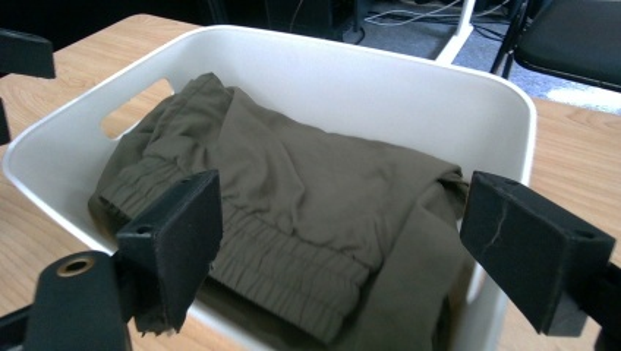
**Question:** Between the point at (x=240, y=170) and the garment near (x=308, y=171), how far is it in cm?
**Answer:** 5.4 cm.

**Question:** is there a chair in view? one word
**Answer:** Yes

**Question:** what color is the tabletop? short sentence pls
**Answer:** The tabletop is a light wood brown.

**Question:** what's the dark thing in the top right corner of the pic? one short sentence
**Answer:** It's part of a black chair.

